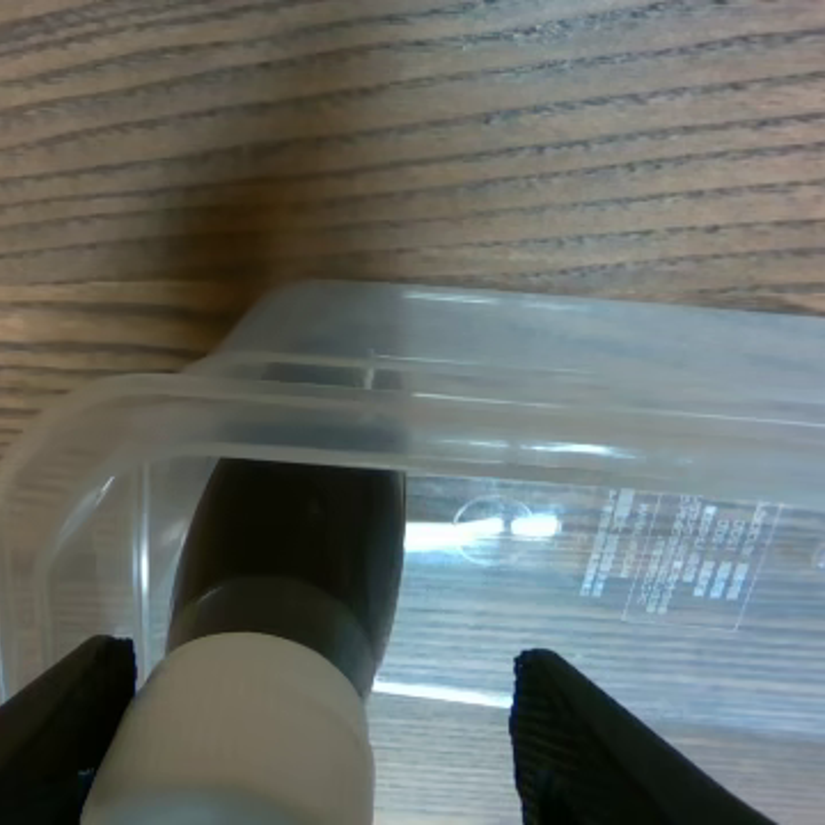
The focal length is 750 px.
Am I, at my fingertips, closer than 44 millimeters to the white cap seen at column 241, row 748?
Yes.
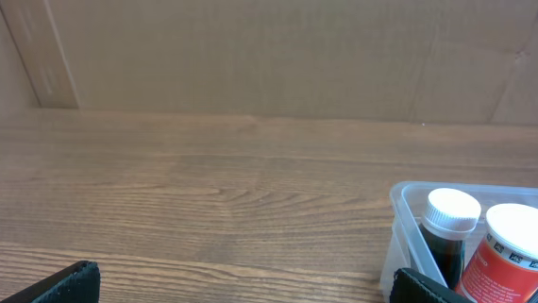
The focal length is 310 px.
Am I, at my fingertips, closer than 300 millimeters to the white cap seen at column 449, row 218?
Yes.
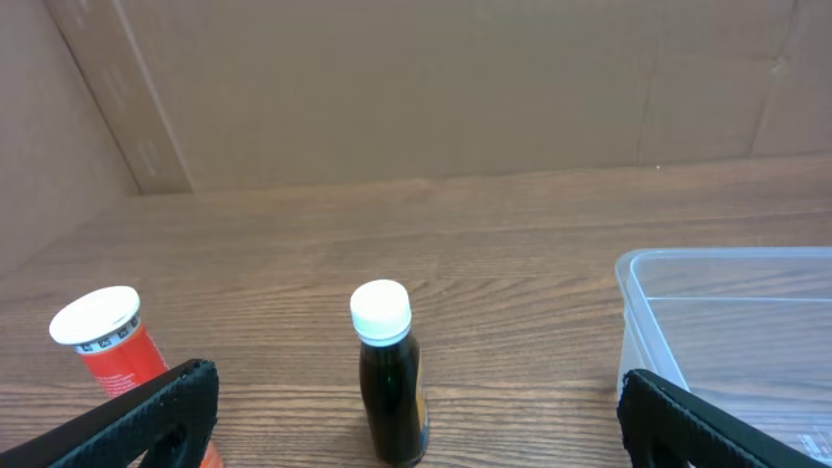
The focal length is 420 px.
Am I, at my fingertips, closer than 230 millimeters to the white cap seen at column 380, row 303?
Yes.
